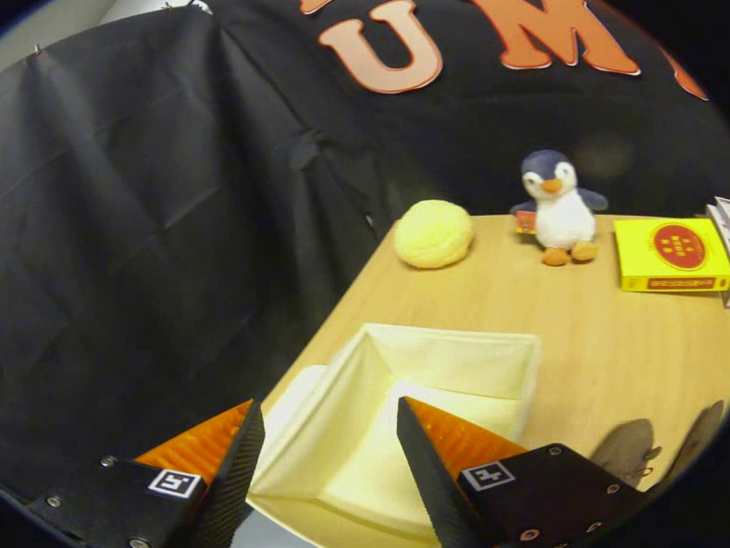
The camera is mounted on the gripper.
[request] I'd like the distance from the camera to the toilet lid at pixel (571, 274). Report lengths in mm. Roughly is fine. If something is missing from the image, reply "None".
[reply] None
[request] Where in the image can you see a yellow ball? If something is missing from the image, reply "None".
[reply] (432, 234)
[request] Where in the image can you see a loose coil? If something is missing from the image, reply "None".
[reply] None
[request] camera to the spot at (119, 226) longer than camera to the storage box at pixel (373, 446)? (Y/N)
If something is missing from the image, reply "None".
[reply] Y
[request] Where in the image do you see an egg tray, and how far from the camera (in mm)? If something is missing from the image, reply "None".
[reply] None
